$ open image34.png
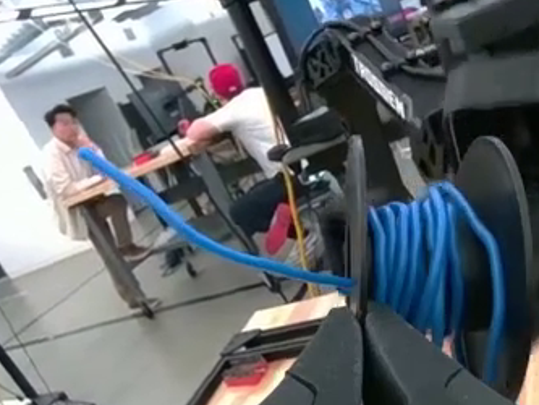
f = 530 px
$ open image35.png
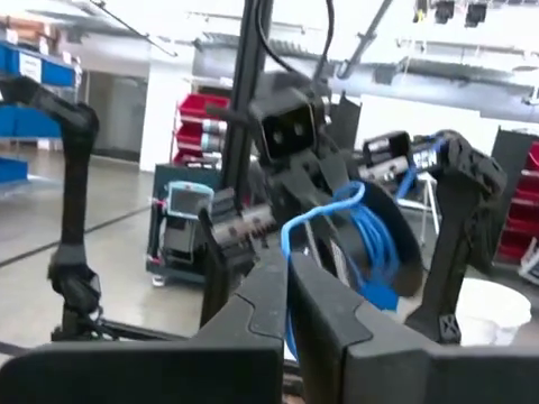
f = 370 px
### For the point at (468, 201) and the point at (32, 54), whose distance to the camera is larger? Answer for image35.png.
The point at (32, 54).

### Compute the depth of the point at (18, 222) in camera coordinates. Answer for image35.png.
About 3.373 m.

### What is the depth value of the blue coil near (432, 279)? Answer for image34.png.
About 0.125 m.

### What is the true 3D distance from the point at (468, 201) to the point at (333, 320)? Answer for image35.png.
About 0.525 m.

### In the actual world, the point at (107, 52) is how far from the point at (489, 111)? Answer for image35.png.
About 5.526 m.

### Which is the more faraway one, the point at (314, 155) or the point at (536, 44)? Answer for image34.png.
The point at (314, 155).

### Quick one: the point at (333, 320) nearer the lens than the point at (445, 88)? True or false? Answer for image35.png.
True.

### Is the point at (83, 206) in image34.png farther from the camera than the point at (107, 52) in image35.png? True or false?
False.

